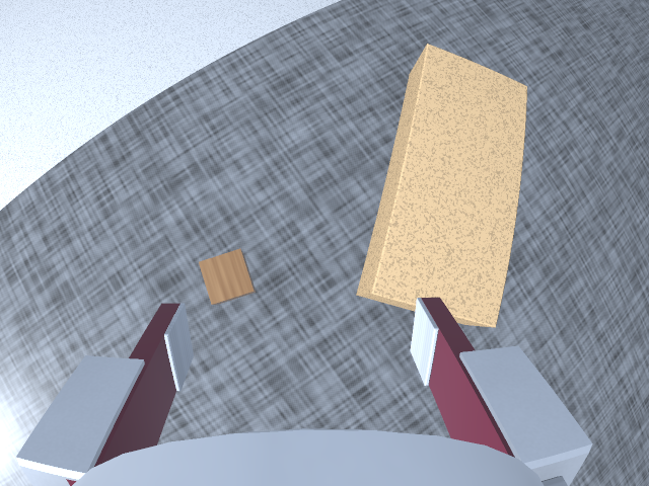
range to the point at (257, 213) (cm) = 23.6
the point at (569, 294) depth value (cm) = 25.5
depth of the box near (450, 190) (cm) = 21.1
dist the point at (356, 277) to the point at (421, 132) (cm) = 9.2
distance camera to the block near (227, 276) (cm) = 20.6
